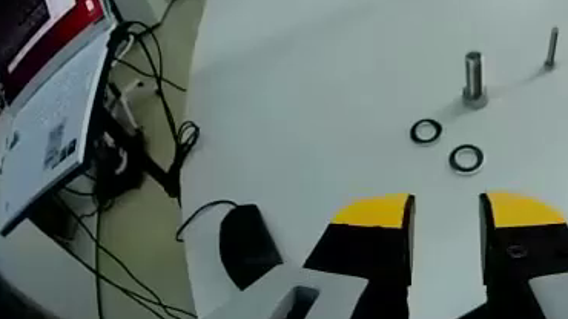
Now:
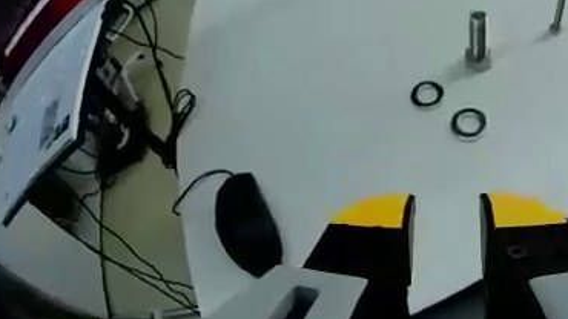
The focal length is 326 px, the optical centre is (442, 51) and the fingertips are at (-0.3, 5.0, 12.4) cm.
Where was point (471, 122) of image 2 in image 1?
[468, 158]
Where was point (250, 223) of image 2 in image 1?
[255, 252]
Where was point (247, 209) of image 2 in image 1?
[252, 239]
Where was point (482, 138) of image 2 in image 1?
[480, 173]
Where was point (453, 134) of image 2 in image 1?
[451, 169]
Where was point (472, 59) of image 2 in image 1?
[468, 97]
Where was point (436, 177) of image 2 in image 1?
[436, 210]
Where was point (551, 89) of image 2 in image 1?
[546, 124]
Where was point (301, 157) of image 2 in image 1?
[304, 190]
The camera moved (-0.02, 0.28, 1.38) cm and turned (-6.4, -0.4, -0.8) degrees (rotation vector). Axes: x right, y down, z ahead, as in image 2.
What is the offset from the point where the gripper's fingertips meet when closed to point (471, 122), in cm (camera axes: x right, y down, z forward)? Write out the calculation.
Same point in image 1: (468, 158)
Lens distortion: small
With the camera's turn undone = (468, 158) rotated by (6.4, 0.4, 0.8) degrees = (468, 119)
Parallax in x = 468 - 471 = -3 px, too small to triangulate
Estimated depth ≈ 31.4 cm
Right of the camera ≈ 2.8 cm
Down from the camera ≈ 7.1 cm
Offset = (right, down, depth) - fingertips = (2.8, 7.1, 31.4) - (-0.3, 5.0, 12.4) = (3.1, 2.1, 19.0) cm
Between the fingers? no
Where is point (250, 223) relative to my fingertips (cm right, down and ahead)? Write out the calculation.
Same point in image 1: (255, 252)
Lens distortion: too large to triangulate
Estimated depth ≈ 22.9 cm
Right of the camera ≈ -17.6 cm
Down from the camera ≈ 15.8 cm
Offset = (right, down, depth) - fingertips = (-17.6, 15.8, 22.9) - (-0.3, 5.0, 12.4) = (-17.3, 10.8, 10.5) cm
Between the fingers? no
